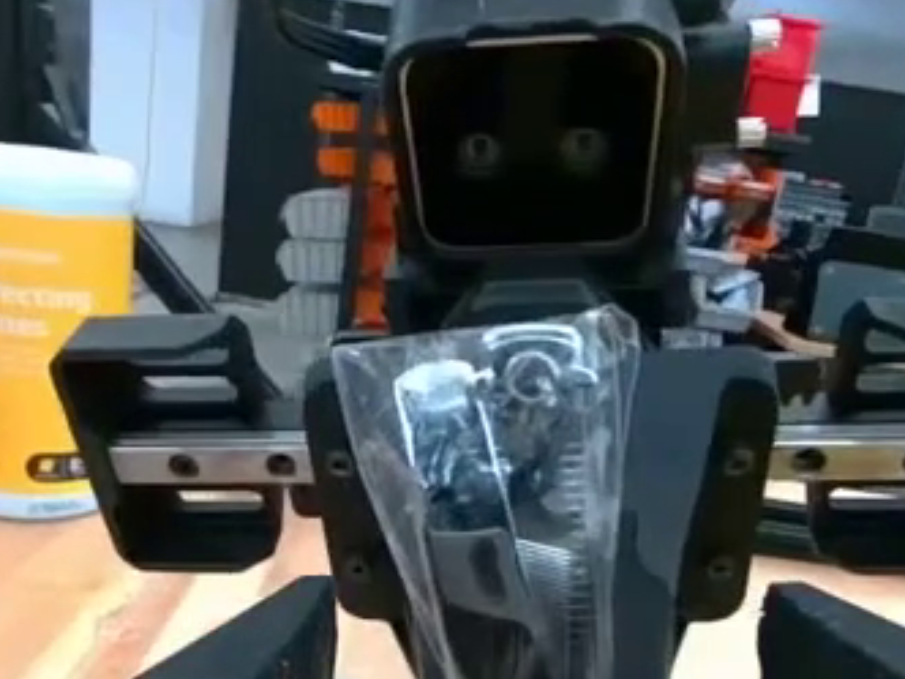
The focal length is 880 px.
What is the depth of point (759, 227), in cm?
214.8
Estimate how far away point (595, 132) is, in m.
0.16
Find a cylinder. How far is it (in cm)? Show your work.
Location: (34, 205)
Opposite edges: (18, 516), (36, 148)
Size in the image = √((36 - 18)² + (516 - 148)²) = 368 px
Real size ≈ 21.2 cm
Distance = focal length × real size / size in the image = 880 × 21.2 / 368 = 50.7 cm
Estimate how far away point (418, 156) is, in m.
0.17
